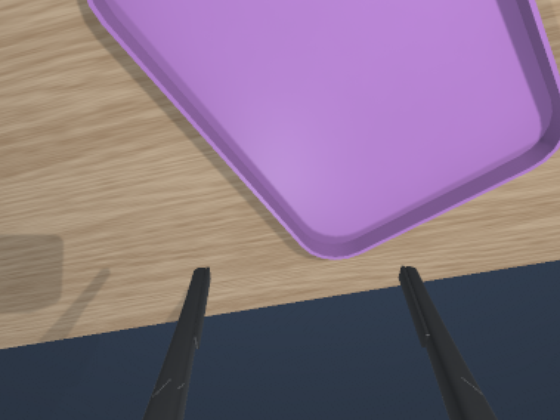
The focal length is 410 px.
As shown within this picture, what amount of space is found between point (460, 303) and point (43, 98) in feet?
6.14

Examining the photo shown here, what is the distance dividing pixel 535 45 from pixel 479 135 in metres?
0.07

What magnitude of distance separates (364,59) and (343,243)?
0.16 meters

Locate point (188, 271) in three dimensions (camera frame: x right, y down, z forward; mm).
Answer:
(-84, 56, 379)

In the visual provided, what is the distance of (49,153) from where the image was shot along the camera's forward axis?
11.95 inches

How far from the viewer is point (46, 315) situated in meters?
0.41

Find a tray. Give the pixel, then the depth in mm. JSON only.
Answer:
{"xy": [337, 51], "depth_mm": 257}

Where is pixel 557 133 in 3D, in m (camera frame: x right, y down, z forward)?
(0.193, -0.053, 0.280)

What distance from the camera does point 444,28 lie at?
24.9 centimetres

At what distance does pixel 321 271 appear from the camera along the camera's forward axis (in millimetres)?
380

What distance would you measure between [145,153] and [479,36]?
0.798 ft

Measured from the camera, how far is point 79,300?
0.40 meters

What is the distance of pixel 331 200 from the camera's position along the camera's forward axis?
328 millimetres

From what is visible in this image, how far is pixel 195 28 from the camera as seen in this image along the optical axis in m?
0.25

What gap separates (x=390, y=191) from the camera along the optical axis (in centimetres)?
32.3
